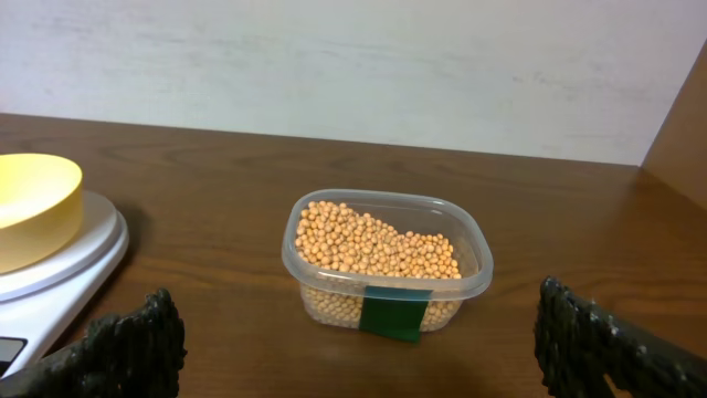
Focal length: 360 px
How far in front of the end effector tip, along its axis, is the white scale located at 48,289?
=> approx. 141 millimetres
How much left-right adjustment before the fingers are lined up with the white scale located at 48,289?
=> left 229 millimetres
distance left right from fingers to the green label located at 391,316?
=> right 30 millimetres
Which side of the fingers is the pale yellow bowl located at 40,177 on, and how far over?
=> left 271 millimetres
Would the hand remain short of the green label located at 391,316 following a 80 millimetres forward move along its axis? (Y/N)
=> Y
For this image, determine the depth of the pale yellow bowl located at 40,177.
=> approx. 308 millimetres
